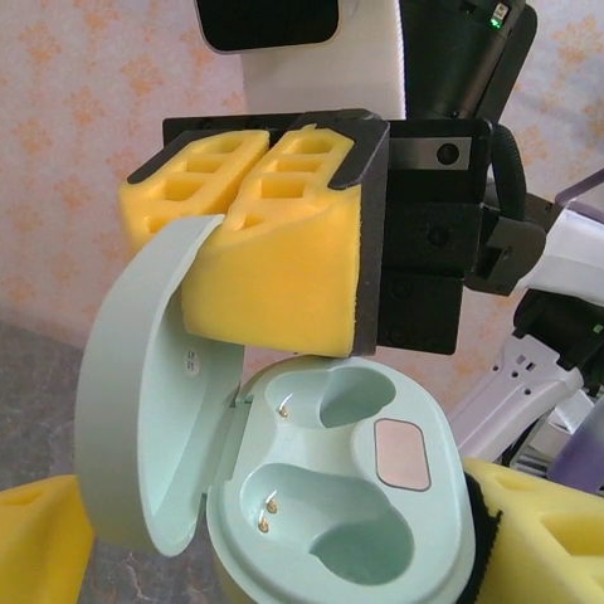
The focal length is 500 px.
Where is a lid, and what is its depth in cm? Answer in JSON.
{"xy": [135, 351], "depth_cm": 5.9}
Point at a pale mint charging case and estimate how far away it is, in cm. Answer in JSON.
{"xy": [320, 468], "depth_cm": 7.9}
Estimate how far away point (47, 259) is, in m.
0.77
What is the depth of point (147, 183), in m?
0.11
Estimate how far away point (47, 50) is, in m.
0.65
